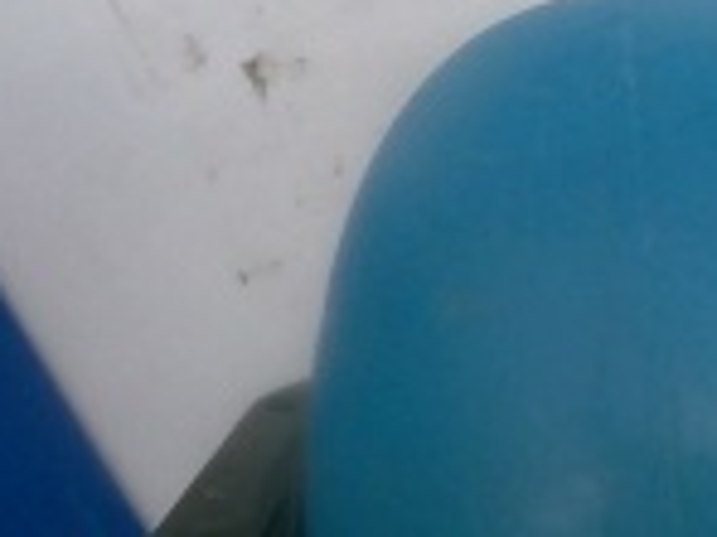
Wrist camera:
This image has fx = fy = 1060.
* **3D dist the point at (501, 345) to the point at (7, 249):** 18.6 cm
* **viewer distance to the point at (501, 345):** 7.8 cm
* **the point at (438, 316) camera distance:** 8.2 cm
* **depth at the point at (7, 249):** 24.4 cm
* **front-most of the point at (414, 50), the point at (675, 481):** the point at (675, 481)
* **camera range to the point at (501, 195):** 8.4 cm
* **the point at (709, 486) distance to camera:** 6.9 cm
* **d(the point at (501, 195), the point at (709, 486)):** 2.9 cm
